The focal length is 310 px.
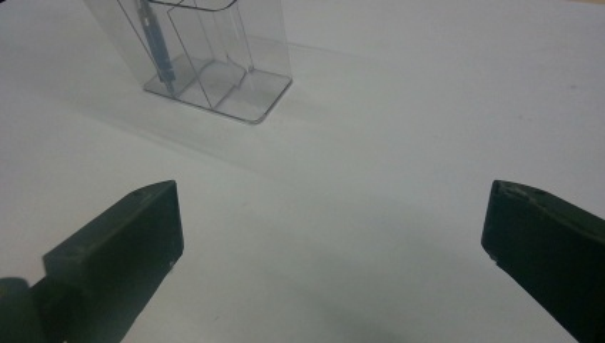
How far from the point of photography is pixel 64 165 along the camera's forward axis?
0.23 meters

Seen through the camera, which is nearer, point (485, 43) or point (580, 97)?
point (580, 97)

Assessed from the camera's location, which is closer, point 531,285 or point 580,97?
point 531,285

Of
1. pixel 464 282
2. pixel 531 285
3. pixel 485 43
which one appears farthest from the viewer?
pixel 485 43

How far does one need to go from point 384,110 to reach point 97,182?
21.2cm

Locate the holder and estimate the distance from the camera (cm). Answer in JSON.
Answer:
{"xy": [214, 57], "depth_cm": 19.6}

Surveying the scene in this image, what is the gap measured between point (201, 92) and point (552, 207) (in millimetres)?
220

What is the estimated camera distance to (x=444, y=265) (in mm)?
157

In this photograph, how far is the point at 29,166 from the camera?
0.24m

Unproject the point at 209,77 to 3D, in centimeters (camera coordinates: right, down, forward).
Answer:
(-6.4, -6.5, 21.5)

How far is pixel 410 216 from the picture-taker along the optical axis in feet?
0.57

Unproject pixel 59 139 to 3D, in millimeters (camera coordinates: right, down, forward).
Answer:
(-199, -26, 252)

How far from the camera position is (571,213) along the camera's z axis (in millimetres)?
67

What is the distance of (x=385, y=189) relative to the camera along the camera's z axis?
188 millimetres

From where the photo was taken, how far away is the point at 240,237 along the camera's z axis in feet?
0.59

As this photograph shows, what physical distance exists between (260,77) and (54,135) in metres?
0.18

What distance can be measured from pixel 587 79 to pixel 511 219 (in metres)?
0.22

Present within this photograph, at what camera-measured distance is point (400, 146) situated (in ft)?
0.67
